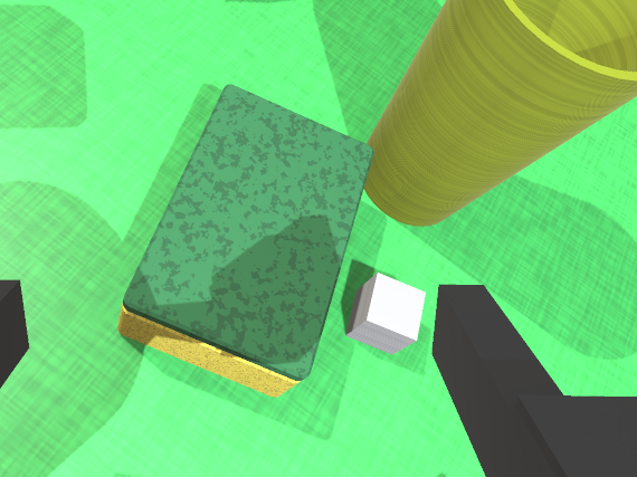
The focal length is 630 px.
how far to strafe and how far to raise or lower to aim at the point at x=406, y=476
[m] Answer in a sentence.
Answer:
The offset is 0.055 metres right and 0.089 metres down.
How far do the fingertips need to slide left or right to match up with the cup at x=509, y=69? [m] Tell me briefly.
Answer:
For the cup at x=509, y=69: 0.074 metres right.
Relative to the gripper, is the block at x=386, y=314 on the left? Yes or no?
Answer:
No
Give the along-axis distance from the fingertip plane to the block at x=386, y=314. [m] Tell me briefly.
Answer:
0.075 metres in the pointing direction.
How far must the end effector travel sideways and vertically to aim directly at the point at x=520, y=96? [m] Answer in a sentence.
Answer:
Translate 0.079 metres right and 0.039 metres up.
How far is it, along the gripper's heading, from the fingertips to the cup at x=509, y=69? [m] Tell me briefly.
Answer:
0.059 metres along the approach axis.
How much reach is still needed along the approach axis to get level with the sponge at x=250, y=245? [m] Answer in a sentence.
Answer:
It's 0.066 metres.
